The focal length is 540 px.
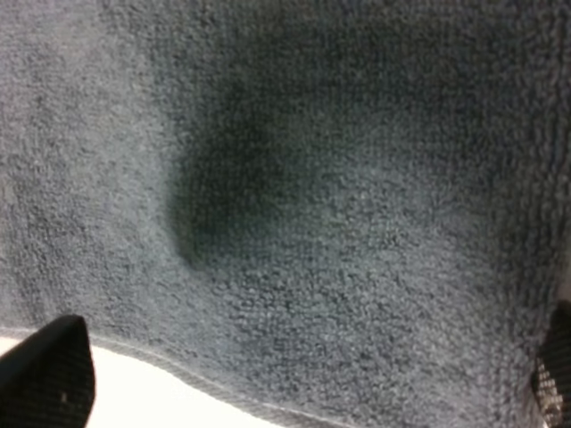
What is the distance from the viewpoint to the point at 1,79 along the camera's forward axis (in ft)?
0.527

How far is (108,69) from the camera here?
145mm

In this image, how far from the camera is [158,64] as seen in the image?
135 mm

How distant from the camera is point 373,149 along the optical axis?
0.123 m

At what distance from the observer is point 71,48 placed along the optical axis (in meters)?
0.150
